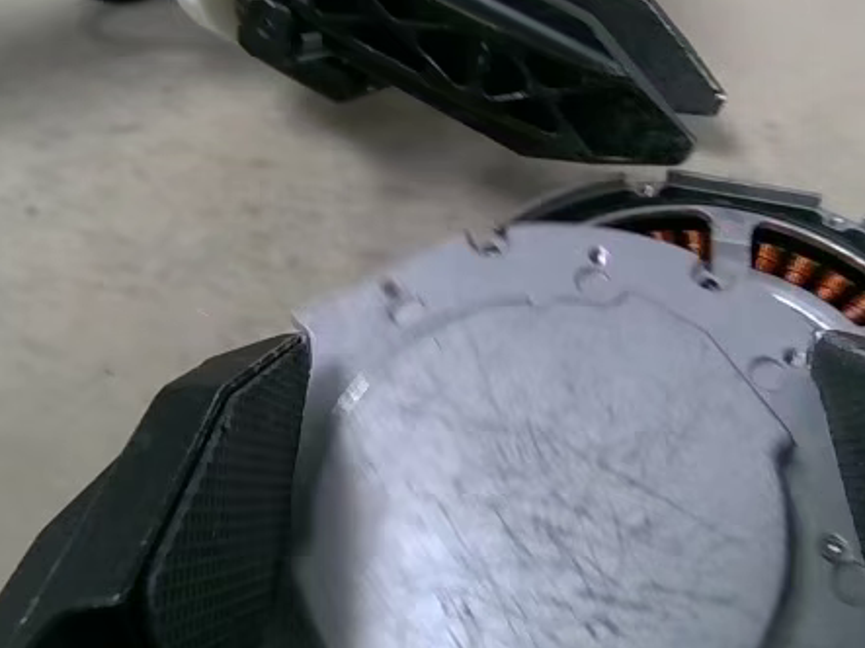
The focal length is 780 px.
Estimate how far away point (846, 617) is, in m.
0.082
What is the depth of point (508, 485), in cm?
9.1
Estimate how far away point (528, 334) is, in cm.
10.4
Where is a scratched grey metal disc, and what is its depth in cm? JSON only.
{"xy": [545, 559], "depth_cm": 8.6}
